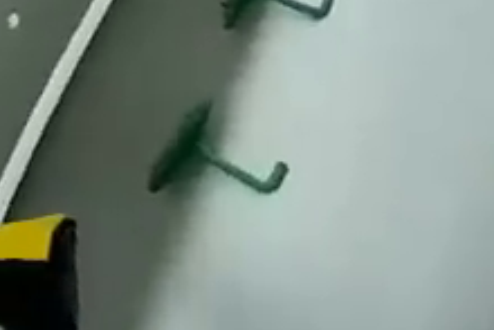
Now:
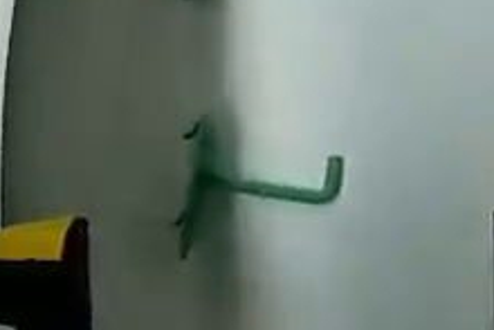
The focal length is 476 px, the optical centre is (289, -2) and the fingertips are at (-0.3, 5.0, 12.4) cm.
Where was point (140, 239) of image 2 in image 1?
[123, 169]
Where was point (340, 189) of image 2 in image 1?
[279, 187]
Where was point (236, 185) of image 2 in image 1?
[211, 158]
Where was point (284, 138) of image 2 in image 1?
[255, 138]
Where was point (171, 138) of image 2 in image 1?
[177, 111]
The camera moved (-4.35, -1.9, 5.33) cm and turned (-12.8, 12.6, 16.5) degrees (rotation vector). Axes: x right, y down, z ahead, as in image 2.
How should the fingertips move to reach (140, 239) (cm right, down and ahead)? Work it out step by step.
In image 1: (123, 169)
Lens distortion: noticeable, but triangulation still works here
Without the rotation = (123, 169) rotated by (12.8, -12.6, -16.5) degrees = (55, 123)
Disparity in y = 123 - 239 = -116 px
Pixels from centre = 123 - (-2) = 125 px
Depth = (focal length * move down - pixels from centre * move ahead) / disparity = (476 * (-1.9) - 125 * 5.33) / (-116) = (-904.4 - 666.25) / (-116) = -1570.65 / (-116) = 13.5 cm
Right of the camera: about -4.8 cm
Down from the camera: about 7.8 cm
Offset = (right, down, depth) - fingertips = (-4.8, 7.8, 13.5) - (-0.3, 5.0, 12.4) = (-4.5, 2.8, 1.1) cm
Between the fingers? no
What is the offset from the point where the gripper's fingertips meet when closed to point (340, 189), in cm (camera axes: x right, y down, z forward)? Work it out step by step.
In image 1: (279, 187)
Lens distortion: noticeable, but triangulation still works here
Without the rotation = (279, 187) rotated by (12.8, -12.6, -16.5) degrees = (215, 85)
Disparity in x = 215 - 340 = -125 px
Pixels from centre = 215 - 289 = -74 px
Depth = (focal length * move right - pixels from centre * move ahead) / disparity = (476 * (-4.35) - (-74) * 5.33) / (-125) = (-2070.6 - (-394.42)) / (-125) = -1676.18 / (-125) = 13.4 cm
Right of the camera: about 1.5 cm
Down from the camera: about 5.7 cm
Offset = (right, down, depth) - fingertips = (1.5, 5.7, 13.4) - (-0.3, 5.0, 12.4) = (1.8, 0.7, 1.0) cm
Between the fingers? maybe
